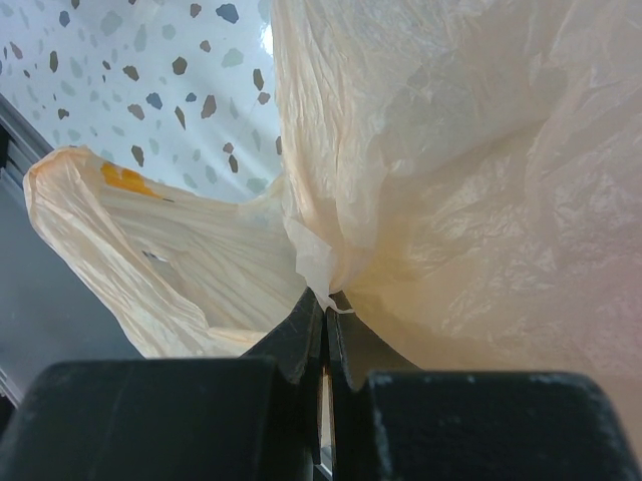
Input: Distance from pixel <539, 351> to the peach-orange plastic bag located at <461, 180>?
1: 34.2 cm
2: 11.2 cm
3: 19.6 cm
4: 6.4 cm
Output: 2
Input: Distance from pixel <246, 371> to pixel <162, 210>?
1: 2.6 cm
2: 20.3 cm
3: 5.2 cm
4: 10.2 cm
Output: 2
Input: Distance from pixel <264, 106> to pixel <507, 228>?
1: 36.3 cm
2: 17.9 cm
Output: 2
